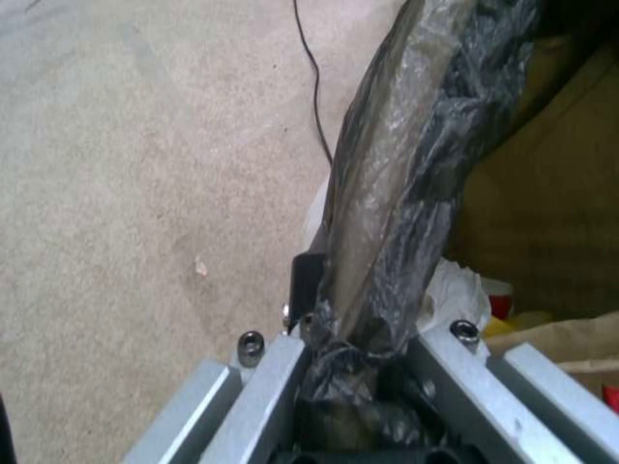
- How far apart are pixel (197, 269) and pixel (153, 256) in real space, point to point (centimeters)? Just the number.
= 6.4
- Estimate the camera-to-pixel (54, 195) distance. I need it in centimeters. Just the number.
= 46.9
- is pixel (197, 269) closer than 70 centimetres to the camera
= Yes
